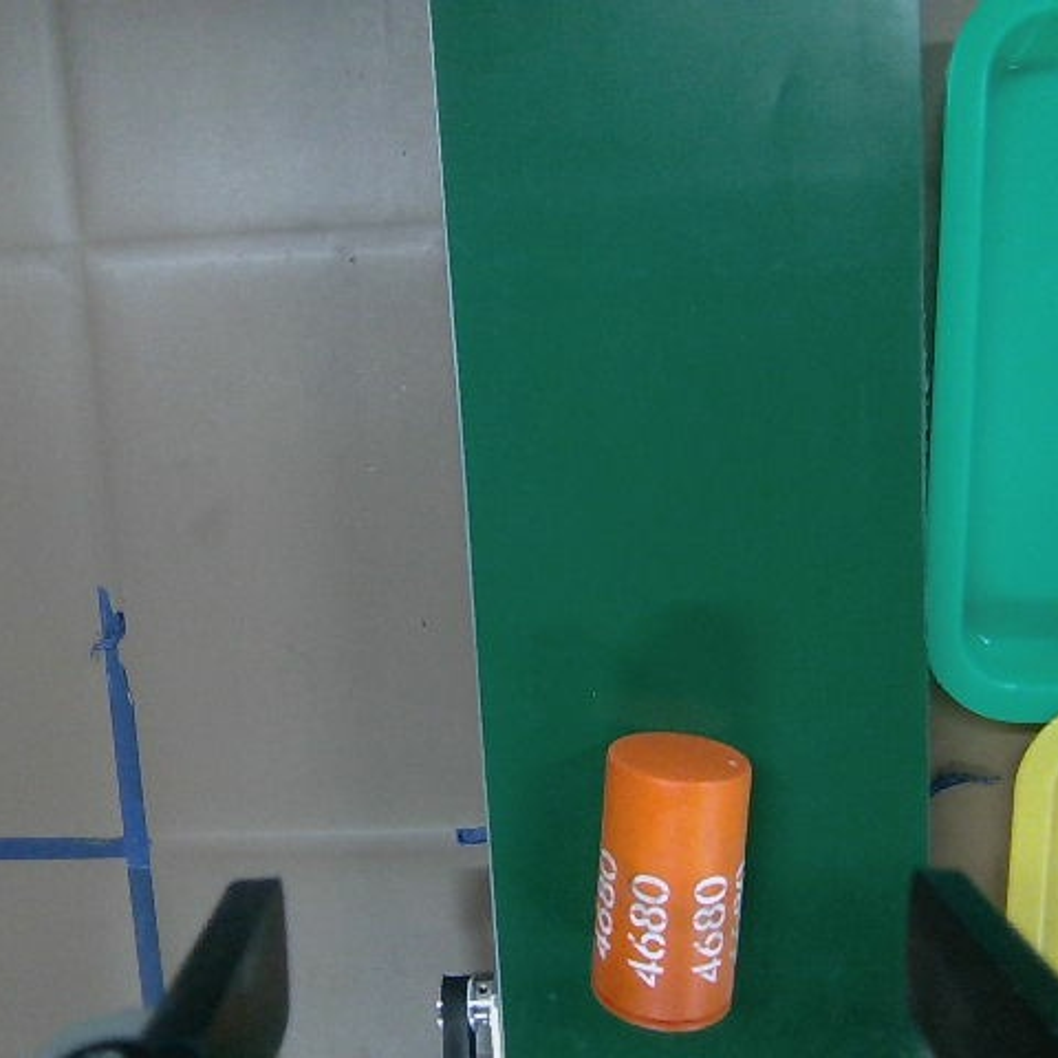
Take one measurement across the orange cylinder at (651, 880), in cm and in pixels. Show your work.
Real size ≈ 4.4 cm
Edges: (600, 876), (740, 887)
Size in the image = √((740 - 600)² + (887 - 876)²) = 140 px
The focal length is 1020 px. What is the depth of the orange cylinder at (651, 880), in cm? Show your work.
Depth = focal length × real size / size in the image = 1020 × 4.4 / 140 = 32.1 cm
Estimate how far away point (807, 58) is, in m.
0.31
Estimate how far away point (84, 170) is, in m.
0.40
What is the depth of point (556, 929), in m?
0.35
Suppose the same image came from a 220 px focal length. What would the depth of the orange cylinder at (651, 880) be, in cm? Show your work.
Depth = focal length × real size / size in the image = 220 × 4.4 / 140 = 6.9 cm
